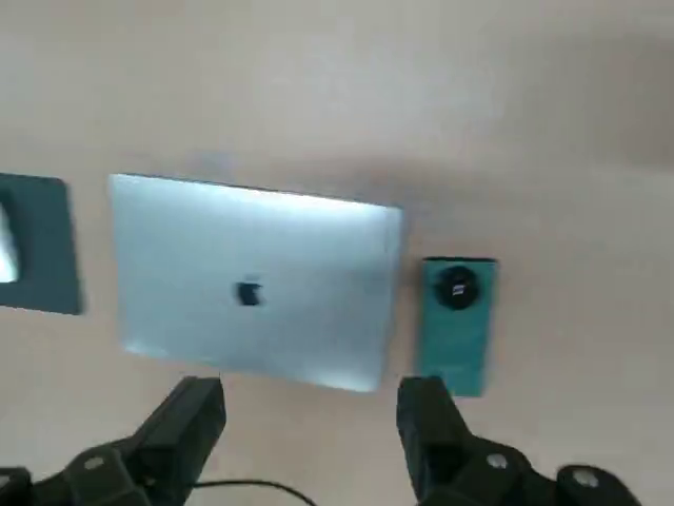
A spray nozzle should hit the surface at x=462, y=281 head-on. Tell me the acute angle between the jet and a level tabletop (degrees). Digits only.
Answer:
77
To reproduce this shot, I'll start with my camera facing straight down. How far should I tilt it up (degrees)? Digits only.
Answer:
18
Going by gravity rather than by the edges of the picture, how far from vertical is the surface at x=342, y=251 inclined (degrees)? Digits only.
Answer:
90
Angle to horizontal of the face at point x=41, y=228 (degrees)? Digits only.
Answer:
0
